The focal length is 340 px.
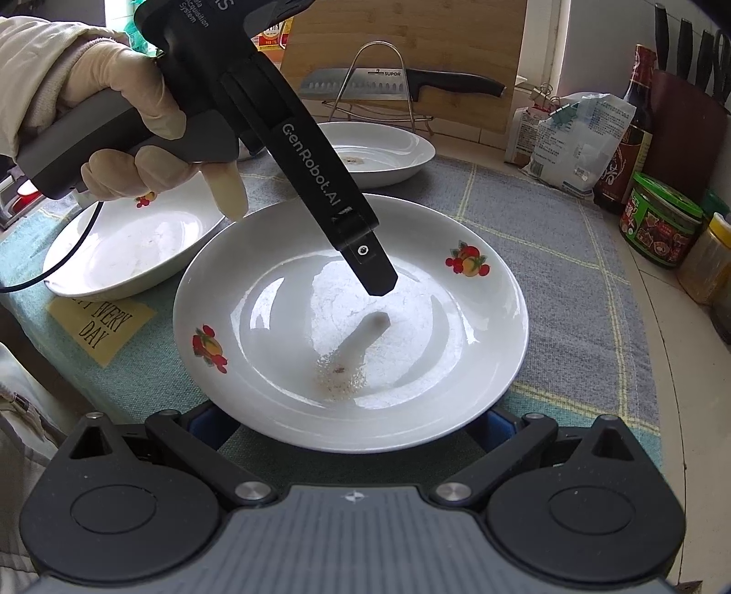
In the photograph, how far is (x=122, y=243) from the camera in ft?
0.829

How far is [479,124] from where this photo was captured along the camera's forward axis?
37.7 centimetres

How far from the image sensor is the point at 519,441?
72 millimetres

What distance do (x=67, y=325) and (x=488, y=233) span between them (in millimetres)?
354

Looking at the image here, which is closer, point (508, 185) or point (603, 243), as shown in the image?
point (603, 243)

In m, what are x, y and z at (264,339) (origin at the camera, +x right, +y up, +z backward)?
(-0.044, -0.014, -0.166)

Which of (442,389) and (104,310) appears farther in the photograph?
(104,310)

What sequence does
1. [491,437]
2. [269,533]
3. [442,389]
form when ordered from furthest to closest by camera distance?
[442,389] > [491,437] > [269,533]

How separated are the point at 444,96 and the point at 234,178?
0.354 metres

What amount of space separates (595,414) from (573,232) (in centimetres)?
21.6

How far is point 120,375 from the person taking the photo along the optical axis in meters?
0.167

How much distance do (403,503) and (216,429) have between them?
0.255 feet

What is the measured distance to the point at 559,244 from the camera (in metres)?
0.276

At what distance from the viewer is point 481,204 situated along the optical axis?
12.43 inches

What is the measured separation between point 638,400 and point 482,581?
0.686 feet

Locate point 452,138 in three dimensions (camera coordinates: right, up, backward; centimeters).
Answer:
(15.9, 27.8, -48.0)

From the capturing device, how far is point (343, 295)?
187 millimetres

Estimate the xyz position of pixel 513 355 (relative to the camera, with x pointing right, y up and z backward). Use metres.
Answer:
(0.064, -0.018, -0.126)

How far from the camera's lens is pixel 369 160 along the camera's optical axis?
369mm

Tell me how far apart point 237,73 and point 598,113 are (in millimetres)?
425

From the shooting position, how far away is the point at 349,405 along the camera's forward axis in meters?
0.144

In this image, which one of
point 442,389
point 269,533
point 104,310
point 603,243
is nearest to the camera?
point 269,533
